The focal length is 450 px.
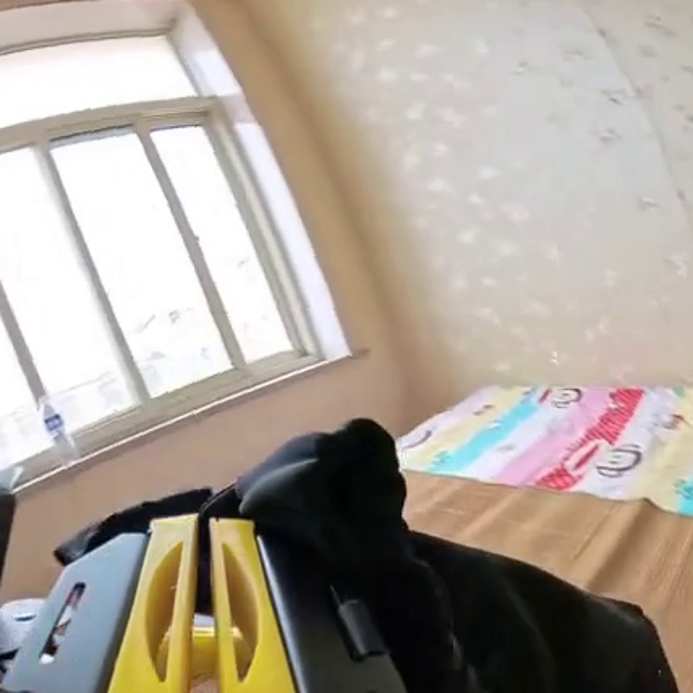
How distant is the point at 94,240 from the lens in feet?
5.468

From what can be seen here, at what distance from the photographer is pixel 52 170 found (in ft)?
5.319

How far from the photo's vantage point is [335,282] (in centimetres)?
208.5

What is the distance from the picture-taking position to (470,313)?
6.204 feet

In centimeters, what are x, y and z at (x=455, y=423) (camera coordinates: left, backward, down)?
(-36.7, -153.5, 23.4)

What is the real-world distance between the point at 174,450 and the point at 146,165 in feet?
4.182

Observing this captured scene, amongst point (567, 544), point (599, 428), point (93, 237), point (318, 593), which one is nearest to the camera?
point (318, 593)

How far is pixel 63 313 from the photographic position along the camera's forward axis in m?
1.521

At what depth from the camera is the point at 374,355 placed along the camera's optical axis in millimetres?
2124

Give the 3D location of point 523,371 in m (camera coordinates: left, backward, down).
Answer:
(-0.675, -1.760, 0.055)

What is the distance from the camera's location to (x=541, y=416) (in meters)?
1.402

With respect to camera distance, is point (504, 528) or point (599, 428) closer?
point (504, 528)

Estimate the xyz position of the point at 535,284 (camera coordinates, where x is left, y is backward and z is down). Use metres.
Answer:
(-0.672, -1.662, -0.256)

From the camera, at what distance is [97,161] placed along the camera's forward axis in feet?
5.788

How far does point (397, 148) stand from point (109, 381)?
58.94 inches

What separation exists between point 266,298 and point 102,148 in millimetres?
987

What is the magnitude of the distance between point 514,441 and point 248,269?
1347 mm

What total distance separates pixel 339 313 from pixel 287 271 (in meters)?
0.315

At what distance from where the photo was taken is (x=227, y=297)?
1.981 meters

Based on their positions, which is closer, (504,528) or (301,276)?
(504,528)

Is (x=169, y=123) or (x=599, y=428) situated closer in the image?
(x=599, y=428)

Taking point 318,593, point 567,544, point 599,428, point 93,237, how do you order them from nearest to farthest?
point 318,593 < point 567,544 < point 599,428 < point 93,237
